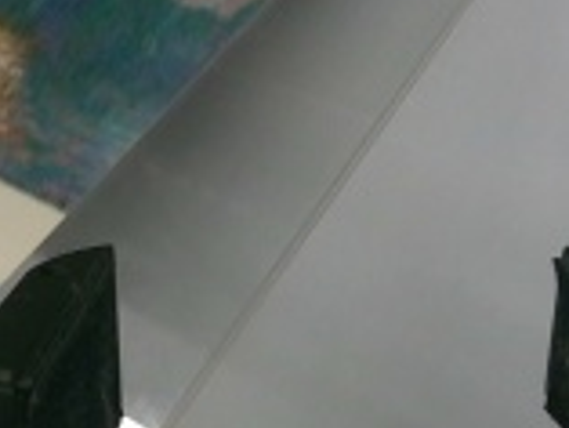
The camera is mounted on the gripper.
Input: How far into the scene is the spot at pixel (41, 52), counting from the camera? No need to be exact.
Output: 0.21 m
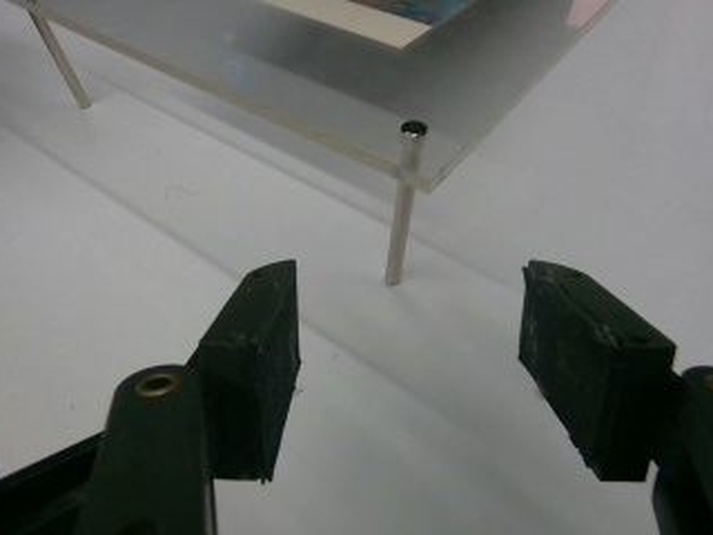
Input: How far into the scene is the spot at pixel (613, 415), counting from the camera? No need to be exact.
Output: 0.07 m
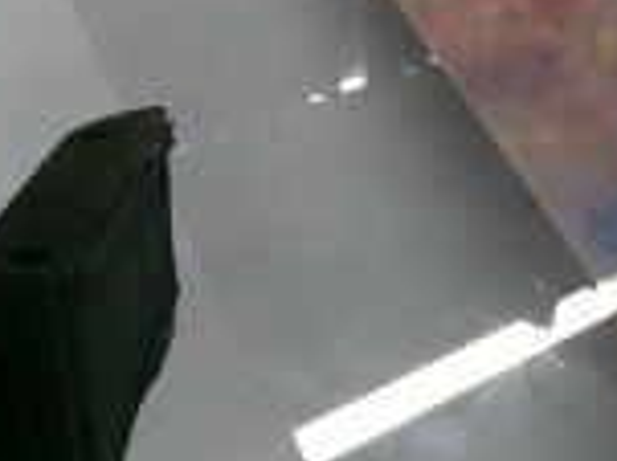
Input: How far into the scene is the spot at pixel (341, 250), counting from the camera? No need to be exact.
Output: 0.21 m
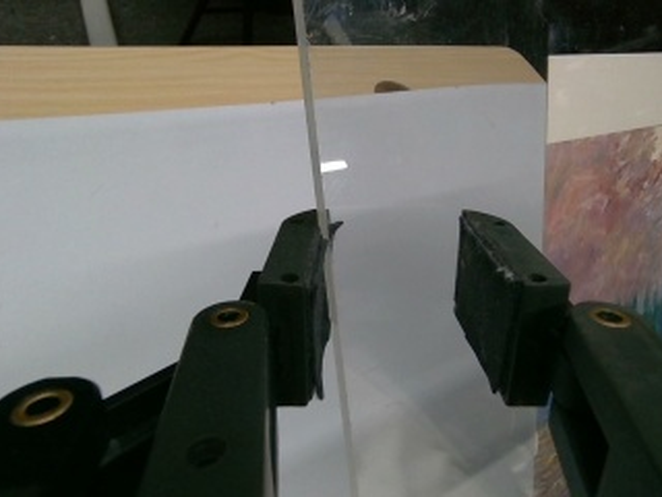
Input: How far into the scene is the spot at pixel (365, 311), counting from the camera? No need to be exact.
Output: 0.11 m
